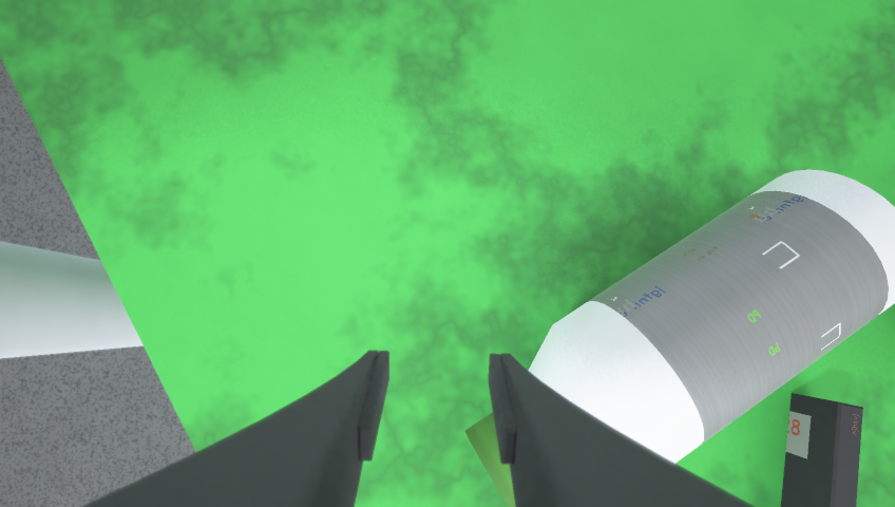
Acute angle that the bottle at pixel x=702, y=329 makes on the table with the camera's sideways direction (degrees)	32 degrees
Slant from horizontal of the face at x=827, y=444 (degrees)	90 degrees
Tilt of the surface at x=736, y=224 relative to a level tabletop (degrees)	63 degrees
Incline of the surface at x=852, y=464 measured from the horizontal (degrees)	0 degrees
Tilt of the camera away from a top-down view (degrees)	9 degrees
